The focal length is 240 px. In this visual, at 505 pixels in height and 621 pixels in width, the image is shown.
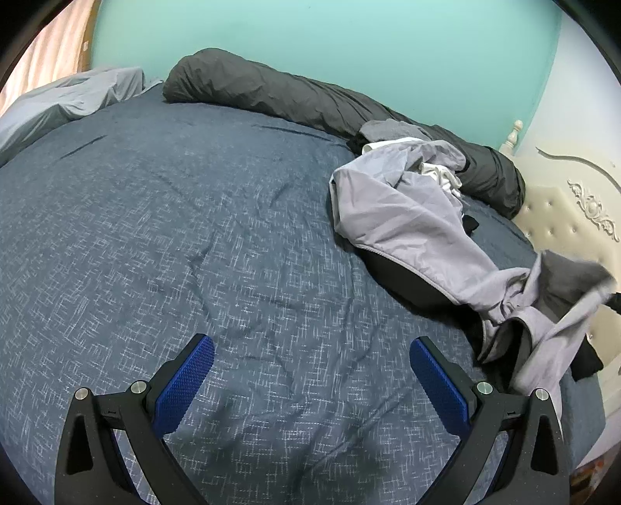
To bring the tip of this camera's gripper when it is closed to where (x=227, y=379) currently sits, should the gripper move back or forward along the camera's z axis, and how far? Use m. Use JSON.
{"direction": "forward", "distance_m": 0.048}

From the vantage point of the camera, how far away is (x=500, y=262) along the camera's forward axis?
0.558 m

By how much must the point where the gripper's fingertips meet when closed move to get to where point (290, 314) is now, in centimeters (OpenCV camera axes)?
(-2.2, 1.8, 11.6)

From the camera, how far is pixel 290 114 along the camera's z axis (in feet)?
2.466

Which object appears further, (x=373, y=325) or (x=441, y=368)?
(x=373, y=325)

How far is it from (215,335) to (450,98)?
1.404 metres

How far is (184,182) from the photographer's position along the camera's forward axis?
1.106 feet

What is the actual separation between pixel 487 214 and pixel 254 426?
3.669ft

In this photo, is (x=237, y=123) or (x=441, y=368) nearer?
(x=441, y=368)

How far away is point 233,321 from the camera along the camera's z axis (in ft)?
0.719

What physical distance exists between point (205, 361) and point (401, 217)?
30.1cm

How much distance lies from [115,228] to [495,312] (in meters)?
0.530

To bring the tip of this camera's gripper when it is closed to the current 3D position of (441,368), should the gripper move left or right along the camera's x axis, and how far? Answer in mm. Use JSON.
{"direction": "right", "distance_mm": 52}

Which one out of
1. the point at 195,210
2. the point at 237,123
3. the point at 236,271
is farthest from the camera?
the point at 237,123

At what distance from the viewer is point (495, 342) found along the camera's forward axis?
0.253 meters

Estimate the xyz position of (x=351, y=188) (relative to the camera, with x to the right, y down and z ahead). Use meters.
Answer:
(0.059, -0.112, 0.337)

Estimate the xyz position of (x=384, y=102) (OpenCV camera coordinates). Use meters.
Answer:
(0.363, -0.799, 0.942)

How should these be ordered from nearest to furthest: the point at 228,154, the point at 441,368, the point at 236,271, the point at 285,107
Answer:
1. the point at 441,368
2. the point at 236,271
3. the point at 228,154
4. the point at 285,107

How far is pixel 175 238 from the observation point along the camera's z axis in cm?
25.4

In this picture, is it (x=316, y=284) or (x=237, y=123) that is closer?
(x=316, y=284)

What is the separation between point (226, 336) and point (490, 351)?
0.354 m

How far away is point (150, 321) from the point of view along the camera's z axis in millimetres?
182

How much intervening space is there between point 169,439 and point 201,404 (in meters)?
0.044

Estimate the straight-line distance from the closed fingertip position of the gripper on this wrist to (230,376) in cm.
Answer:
10.6

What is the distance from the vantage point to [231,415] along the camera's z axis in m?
0.156

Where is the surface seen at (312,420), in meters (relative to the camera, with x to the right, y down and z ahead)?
(0.001, 0.135, 0.174)

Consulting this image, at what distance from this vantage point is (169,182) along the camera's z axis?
0.325 m
